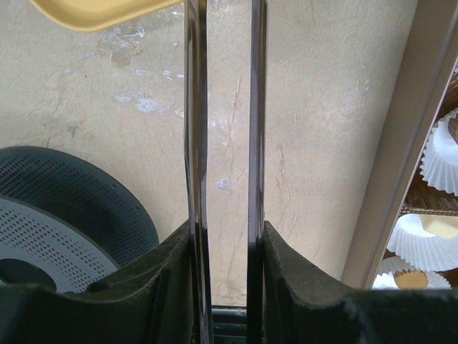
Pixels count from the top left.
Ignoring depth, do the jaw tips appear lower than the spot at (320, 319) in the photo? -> no
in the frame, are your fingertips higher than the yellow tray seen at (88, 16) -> no
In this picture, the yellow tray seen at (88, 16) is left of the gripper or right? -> left
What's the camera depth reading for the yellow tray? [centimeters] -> 18.4
